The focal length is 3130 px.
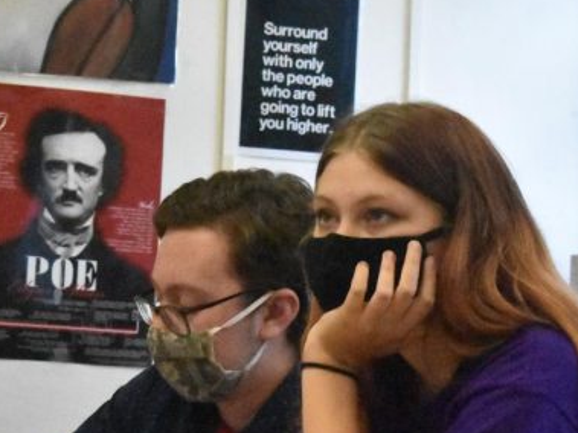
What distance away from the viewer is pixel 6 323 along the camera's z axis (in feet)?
27.9

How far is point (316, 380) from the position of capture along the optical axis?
351cm

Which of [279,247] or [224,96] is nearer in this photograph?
[279,247]

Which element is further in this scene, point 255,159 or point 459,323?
point 255,159

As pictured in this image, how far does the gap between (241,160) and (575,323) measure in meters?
5.67

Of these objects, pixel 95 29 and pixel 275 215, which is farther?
pixel 95 29

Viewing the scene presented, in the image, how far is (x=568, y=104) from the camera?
9.51 meters

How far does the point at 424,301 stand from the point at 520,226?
14 cm

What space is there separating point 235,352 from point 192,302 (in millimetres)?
113

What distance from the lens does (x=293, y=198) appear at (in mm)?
4575

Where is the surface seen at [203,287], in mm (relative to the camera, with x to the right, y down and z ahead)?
(-121, 100, 4433)

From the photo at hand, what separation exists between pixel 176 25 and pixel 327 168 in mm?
5297

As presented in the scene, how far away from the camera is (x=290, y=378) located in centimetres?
439

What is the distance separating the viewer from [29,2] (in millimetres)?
8632

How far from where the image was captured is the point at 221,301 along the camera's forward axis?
442 centimetres

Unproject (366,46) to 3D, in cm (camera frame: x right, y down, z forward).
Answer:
(23, -49, 914)

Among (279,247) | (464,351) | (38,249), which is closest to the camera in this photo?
(464,351)

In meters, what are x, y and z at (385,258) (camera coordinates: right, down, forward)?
(0.10, 0.05, 3.41)

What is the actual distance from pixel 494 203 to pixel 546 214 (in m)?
6.05

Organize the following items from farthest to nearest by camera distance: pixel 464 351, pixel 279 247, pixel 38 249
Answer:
pixel 38 249 → pixel 279 247 → pixel 464 351

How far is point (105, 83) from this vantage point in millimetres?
8731

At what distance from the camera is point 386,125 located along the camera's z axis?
137 inches

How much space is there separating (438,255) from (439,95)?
5826 millimetres
